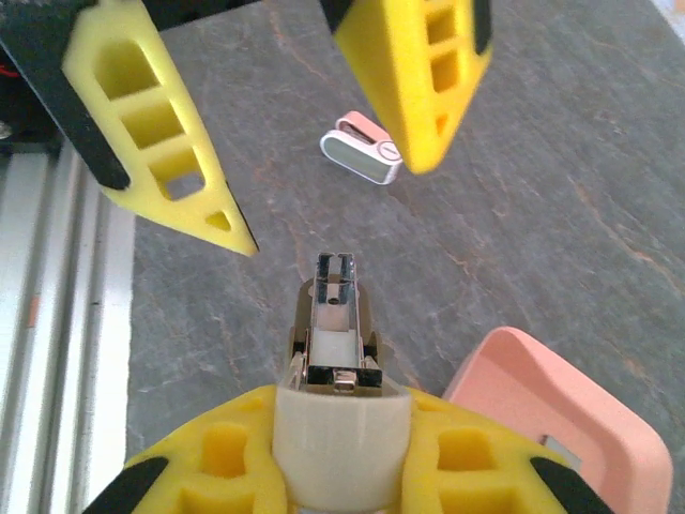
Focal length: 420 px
further back: point (x=573, y=433) or point (x=102, y=35): Point (x=573, y=433)
measured depth of point (x=199, y=24): 39.6 cm
distance camera to point (x=308, y=180): 33.7 cm
point (x=541, y=59) camera range: 49.3 cm
lens-to-point (x=51, y=436) distance: 22.2 cm
point (x=70, y=469) depth (from camera): 21.6 cm
